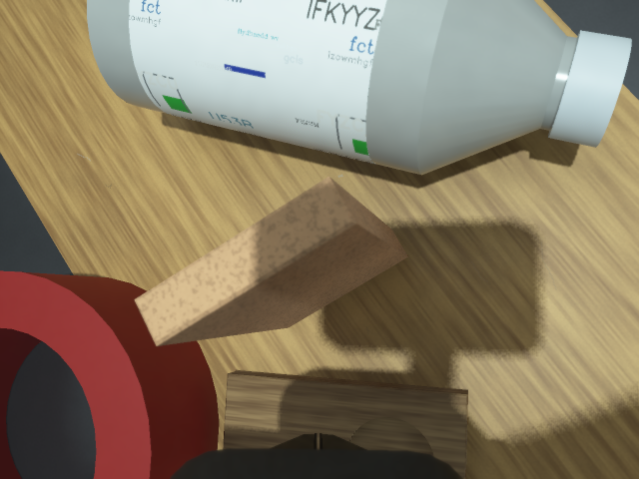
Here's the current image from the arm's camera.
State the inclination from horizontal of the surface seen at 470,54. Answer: 38 deg
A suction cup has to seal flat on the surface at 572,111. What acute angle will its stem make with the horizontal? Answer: 46 deg
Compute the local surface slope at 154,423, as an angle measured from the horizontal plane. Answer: 89 deg
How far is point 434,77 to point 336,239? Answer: 5.5 cm
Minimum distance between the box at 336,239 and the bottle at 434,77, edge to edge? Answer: 1.6 cm
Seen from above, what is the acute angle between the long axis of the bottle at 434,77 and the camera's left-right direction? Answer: 17 deg
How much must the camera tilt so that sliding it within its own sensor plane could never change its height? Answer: 16 deg
